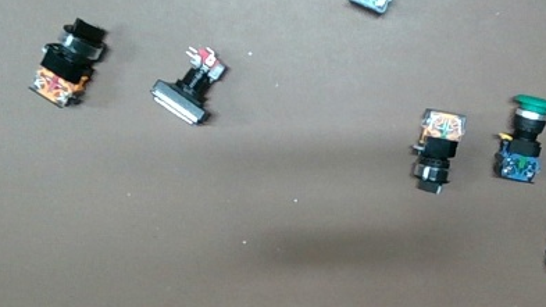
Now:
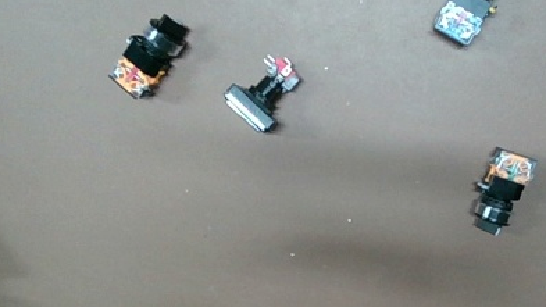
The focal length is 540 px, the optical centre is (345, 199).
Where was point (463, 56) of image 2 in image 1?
[381, 24]
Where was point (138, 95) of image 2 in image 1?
[63, 103]
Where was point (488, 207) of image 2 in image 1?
[426, 168]
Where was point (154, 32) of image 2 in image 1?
[70, 38]
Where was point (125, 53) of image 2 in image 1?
[43, 62]
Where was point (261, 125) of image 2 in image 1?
[194, 118]
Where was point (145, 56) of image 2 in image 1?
[64, 63]
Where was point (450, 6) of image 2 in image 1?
out of view
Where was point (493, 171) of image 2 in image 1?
[426, 132]
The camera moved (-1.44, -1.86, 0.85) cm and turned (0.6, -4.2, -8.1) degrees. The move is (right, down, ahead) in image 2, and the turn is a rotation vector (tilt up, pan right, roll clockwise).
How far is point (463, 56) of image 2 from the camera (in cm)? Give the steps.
Match in image 1: (381, 24)
Lens distortion: small
Without the rotation = (381, 24) rotated by (-0.6, 4.2, 8.1) degrees = (445, 38)
Parallax in x = 445 − 463 = -18 px
Pixels from centre = 445 − 345 = 100 px
Depth = (focal length × move right − pixels from centre × move ahead) / parallax = (540 × (-1.44) − 100 × 0.85) / (-18) = (-777.6 − 85) / (-18) = -862.6 / (-18) = 47.9 cm
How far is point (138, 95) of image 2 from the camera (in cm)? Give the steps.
Match in image 1: (63, 103)
Lens distortion: small
Without the rotation = (63, 103) rotated by (-0.6, 4.2, 8.1) degrees = (127, 77)
Parallax in y = 77 − 95 = -18 px
Pixels from centre = 77 − 199 = -122 px
Depth = (focal length × move down − pixels from centre × move ahead) / parallax = (540 × (-1.86) − (-122) × 0.85) / (-18) = (-1004.4 − (-103.7)) / (-18) = -900.7 / (-18) = 50.0 cm
